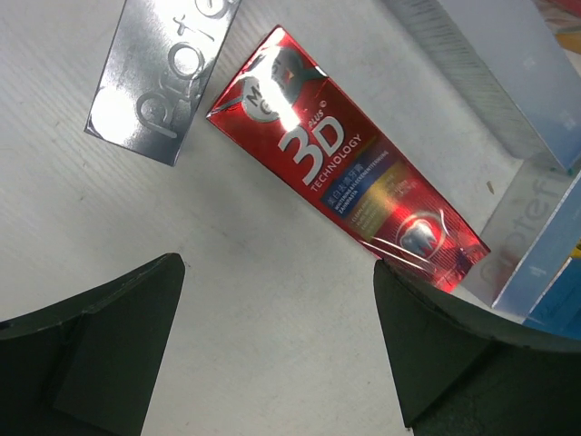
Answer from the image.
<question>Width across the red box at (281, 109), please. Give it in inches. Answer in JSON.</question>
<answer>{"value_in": 2}</answer>
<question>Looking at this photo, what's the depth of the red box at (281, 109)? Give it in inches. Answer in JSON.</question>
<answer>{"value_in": 7}</answer>
